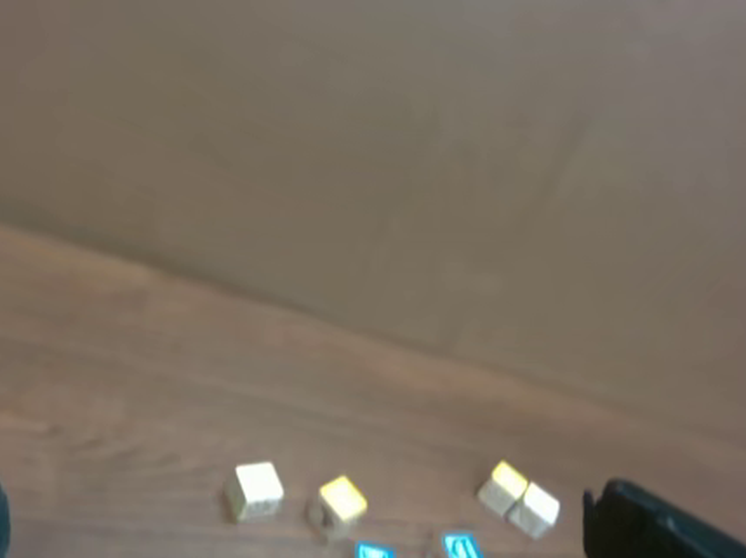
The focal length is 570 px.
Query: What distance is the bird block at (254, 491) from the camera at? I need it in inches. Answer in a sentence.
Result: Along the camera's viewing axis, the bird block at (254, 491) is 16.4 in out.
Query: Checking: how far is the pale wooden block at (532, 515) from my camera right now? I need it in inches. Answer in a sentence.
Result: From the viewpoint of this photo, the pale wooden block at (532, 515) is 19.9 in away.
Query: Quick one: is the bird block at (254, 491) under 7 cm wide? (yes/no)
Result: Yes
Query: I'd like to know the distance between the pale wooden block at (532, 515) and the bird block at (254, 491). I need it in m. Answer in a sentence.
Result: The pale wooden block at (532, 515) and the bird block at (254, 491) are 0.265 m apart.
